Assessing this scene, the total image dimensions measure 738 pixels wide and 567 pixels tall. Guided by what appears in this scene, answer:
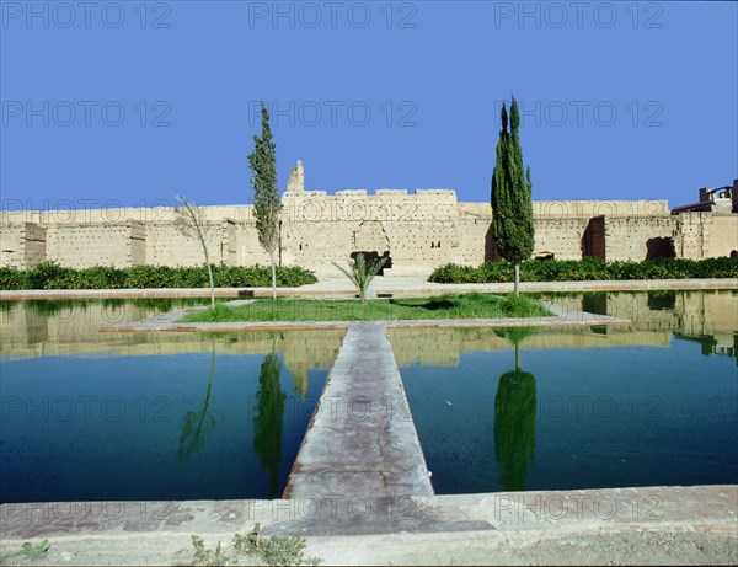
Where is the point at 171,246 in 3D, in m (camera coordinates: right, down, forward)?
(-10.42, -1.95, 27.34)

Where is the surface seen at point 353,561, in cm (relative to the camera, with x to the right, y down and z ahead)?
(-6, 111, 207)

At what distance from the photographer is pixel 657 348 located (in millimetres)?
7348

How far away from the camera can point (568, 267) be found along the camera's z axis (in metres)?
21.7

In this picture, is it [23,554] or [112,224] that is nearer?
[23,554]

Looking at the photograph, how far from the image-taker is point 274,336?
29.8ft

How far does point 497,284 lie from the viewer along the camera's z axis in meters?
19.7

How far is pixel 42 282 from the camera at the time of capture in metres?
21.6

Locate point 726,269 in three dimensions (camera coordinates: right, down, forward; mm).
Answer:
(14654, -555, 21250)

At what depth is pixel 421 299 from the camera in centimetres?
1503

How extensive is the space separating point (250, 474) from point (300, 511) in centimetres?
89

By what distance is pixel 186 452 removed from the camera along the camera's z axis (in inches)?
143

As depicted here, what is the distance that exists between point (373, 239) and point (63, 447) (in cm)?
2352

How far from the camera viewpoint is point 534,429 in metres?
4.00

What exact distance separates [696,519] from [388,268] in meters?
25.1

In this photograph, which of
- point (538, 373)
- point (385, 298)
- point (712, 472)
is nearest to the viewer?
point (712, 472)

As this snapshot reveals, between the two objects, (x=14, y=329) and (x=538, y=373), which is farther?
(x=14, y=329)

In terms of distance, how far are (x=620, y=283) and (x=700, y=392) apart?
15327mm

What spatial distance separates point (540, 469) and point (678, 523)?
1.00 meters

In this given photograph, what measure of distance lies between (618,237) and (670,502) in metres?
26.8

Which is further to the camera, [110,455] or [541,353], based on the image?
[541,353]

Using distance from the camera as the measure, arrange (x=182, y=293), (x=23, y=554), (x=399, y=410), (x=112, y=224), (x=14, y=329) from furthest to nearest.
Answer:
(x=112, y=224)
(x=182, y=293)
(x=14, y=329)
(x=399, y=410)
(x=23, y=554)

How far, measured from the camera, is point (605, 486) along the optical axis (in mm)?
2980
